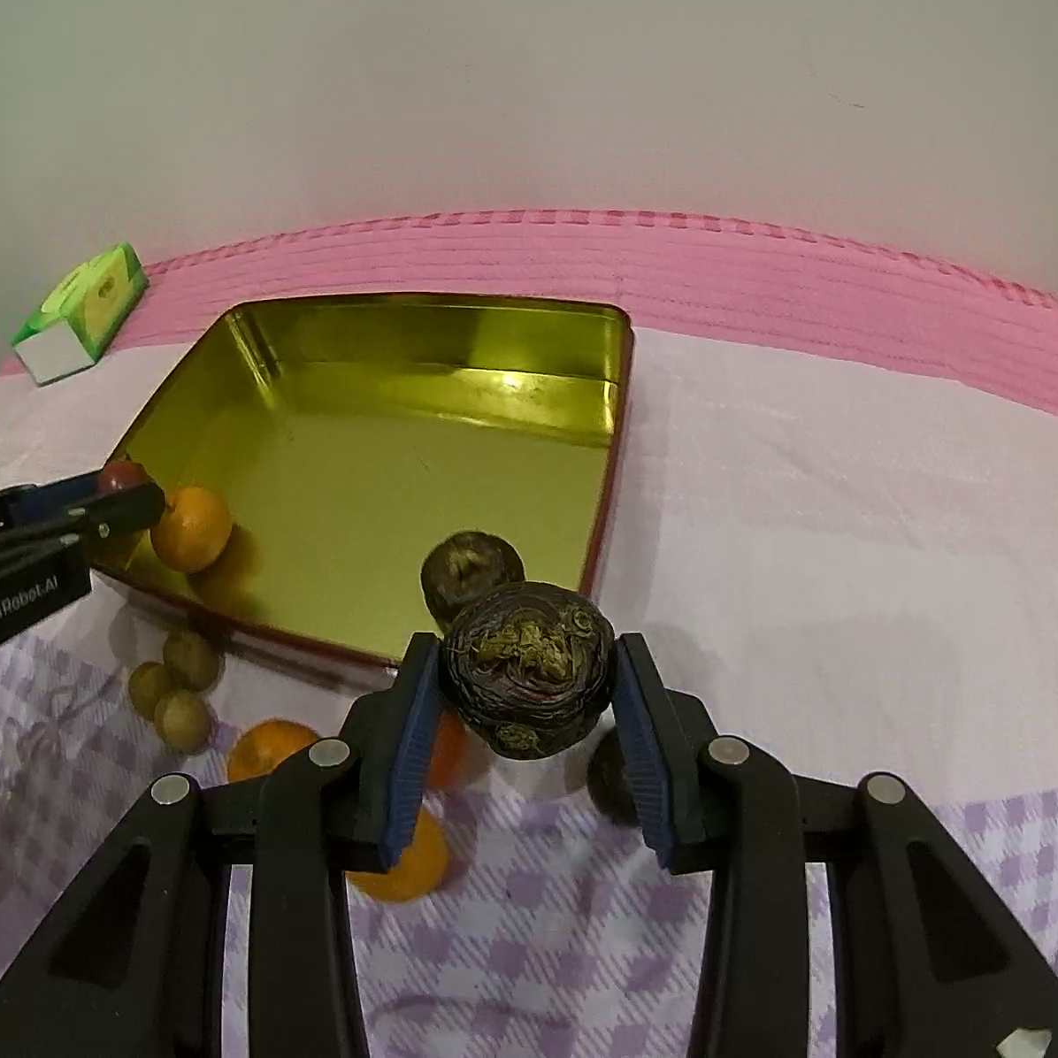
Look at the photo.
the dark round fruit seen at (526, 660) width, estimated (centimeters) = 3.7
range to the dark round fruit seen at (526, 660) (centimeters) = 10.5
